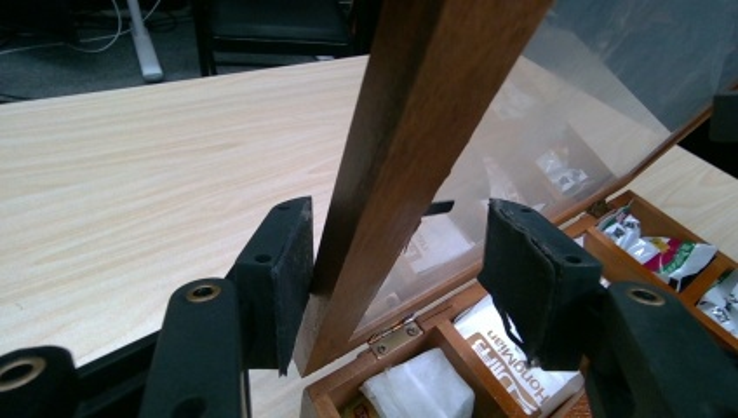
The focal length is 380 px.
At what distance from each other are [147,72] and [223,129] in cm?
138.8

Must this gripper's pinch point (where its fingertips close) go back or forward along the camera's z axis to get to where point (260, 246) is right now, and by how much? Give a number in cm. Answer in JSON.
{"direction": "back", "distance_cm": 3.7}

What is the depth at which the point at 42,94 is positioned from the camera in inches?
50.34

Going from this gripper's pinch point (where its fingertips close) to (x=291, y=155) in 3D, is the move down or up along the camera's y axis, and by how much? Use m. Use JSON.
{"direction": "up", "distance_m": 0.052}

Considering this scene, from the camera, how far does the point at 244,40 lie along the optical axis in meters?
0.98

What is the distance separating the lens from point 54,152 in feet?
0.89

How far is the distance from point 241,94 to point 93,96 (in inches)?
4.81

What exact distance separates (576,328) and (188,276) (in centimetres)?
20.8

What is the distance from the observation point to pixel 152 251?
8.94 inches

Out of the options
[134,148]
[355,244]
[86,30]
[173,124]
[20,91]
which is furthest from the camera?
[86,30]

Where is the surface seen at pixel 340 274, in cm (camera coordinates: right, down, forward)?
(-0.6, 1.3, 7.7)

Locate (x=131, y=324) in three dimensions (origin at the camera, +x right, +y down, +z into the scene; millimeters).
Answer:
(-124, 60, 195)

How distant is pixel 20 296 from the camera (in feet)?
0.64

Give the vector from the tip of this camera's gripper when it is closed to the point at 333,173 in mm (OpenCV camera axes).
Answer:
(-38, -36, 193)

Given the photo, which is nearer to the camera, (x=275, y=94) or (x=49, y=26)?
(x=275, y=94)

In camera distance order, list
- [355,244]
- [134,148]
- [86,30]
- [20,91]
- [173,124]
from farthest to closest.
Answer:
1. [86,30]
2. [20,91]
3. [173,124]
4. [134,148]
5. [355,244]

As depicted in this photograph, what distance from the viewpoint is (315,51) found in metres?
1.04

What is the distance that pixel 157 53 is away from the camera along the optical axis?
1.58m

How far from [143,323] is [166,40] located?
1.86 metres

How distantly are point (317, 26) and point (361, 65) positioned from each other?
2.273 feet

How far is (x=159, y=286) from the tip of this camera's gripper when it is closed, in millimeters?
166

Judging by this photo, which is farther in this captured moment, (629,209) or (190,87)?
(190,87)

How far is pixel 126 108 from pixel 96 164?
7.4 centimetres

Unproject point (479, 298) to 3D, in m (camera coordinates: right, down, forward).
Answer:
(0.054, 0.044, 0.185)

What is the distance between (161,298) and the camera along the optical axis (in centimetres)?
20.8

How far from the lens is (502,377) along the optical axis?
17.3cm

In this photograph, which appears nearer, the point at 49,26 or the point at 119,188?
the point at 119,188
